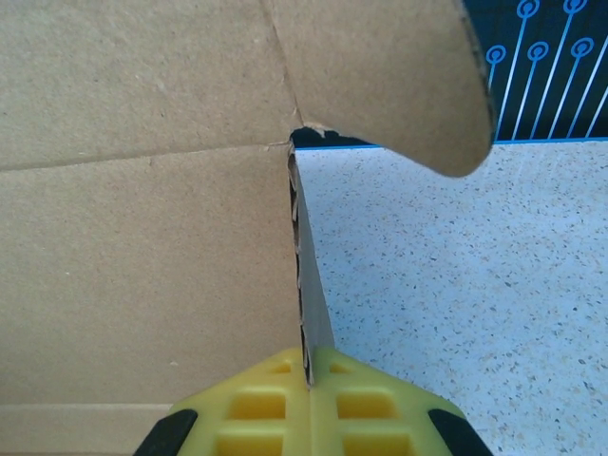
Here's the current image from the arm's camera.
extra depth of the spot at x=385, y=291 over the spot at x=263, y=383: 22 cm
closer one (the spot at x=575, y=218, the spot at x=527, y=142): The spot at x=575, y=218
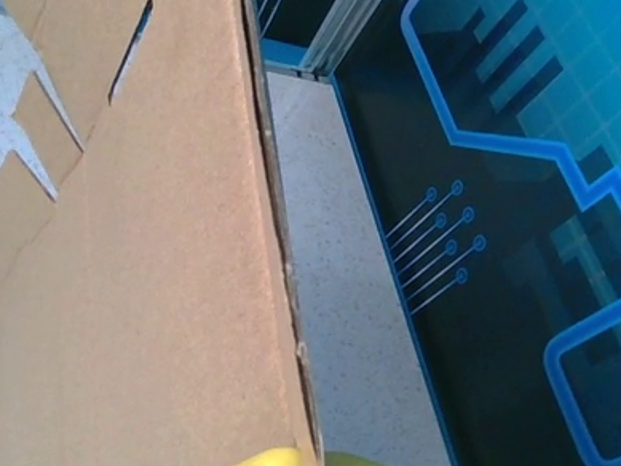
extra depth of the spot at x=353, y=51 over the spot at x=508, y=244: 28 cm
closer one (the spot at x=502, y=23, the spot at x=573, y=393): The spot at x=573, y=393
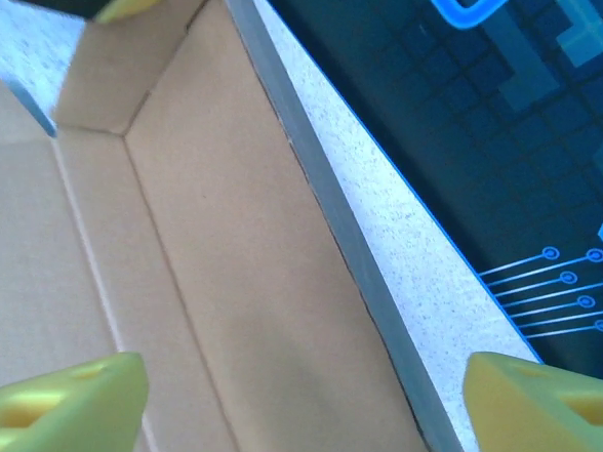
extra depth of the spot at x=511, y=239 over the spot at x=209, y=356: 21 cm
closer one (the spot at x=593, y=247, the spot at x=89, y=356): The spot at x=89, y=356
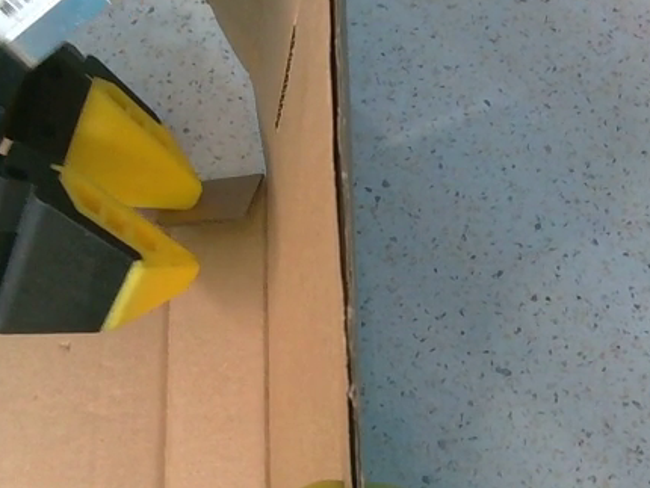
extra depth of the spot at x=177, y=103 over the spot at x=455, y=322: 5 cm
